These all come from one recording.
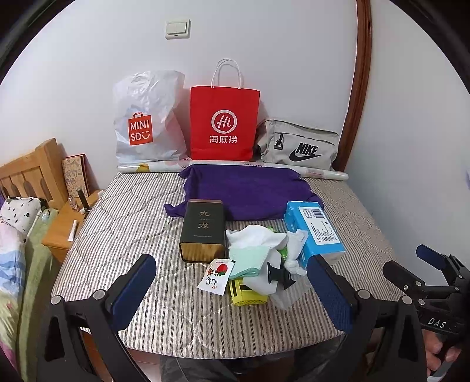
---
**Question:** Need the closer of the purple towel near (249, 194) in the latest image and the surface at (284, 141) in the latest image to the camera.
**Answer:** Looks like the purple towel near (249, 194) in the latest image.

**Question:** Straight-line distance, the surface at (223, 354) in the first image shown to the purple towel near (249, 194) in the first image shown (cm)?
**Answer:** ~40.4 centimeters

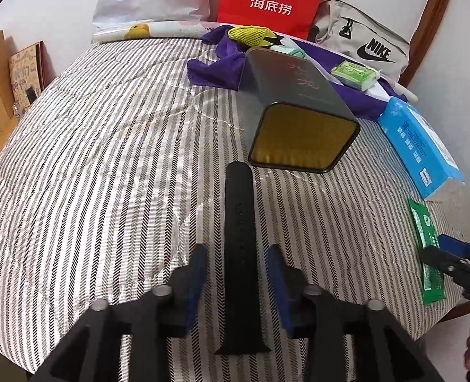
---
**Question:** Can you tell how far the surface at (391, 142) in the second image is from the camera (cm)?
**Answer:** About 25.1 centimeters.

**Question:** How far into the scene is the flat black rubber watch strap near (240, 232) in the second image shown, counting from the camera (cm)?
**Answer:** The depth is 13.5 centimeters.

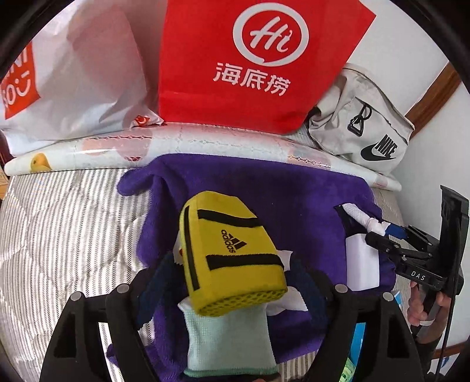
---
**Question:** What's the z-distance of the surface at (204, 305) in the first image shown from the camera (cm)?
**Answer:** It's about 26.5 centimeters away.

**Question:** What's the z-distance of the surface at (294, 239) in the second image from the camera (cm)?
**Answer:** The camera is 14.1 centimeters from the surface at (294, 239) in the second image.

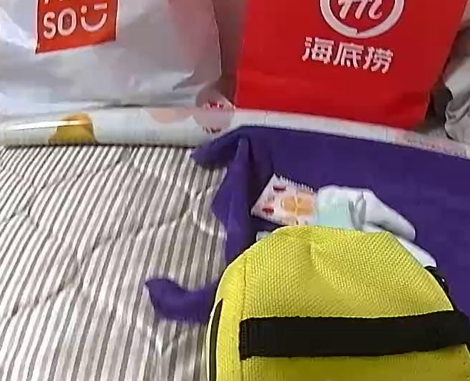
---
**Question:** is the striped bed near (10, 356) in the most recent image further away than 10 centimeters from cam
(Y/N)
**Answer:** Y

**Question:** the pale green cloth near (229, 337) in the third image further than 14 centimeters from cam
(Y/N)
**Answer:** N

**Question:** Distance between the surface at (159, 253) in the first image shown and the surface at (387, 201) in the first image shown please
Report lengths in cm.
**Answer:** Around 81.3 centimeters.

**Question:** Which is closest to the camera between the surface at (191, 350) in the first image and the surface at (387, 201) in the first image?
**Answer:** Should be the surface at (191, 350) in the first image.

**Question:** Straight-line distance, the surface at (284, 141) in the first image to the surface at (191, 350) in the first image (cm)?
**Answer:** Roughly 65.2 centimeters in a straight line.

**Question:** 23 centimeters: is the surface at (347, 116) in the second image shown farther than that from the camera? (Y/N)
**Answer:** N

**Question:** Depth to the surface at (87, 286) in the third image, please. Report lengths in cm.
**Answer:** That's 12.1 centimeters.

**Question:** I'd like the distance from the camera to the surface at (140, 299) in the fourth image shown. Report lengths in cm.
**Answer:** Estimated at 29.1 centimeters.

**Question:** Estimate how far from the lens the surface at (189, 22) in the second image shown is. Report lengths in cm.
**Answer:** Depth: 30.9 centimeters.

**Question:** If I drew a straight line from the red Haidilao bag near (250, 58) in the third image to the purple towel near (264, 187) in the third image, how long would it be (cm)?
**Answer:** Approximately 15.5 centimeters.

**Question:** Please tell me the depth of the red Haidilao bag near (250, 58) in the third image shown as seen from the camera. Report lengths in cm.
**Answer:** 15.3 centimeters.

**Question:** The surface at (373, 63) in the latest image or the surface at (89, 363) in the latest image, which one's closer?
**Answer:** The surface at (89, 363) in the latest image is closer.

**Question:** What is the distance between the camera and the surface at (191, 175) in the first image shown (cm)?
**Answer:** Its depth is about 49.9 centimeters.

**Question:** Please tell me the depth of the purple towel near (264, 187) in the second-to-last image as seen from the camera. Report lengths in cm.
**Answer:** Around 20.9 centimeters.

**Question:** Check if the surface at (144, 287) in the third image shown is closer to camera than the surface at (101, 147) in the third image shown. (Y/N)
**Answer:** Y

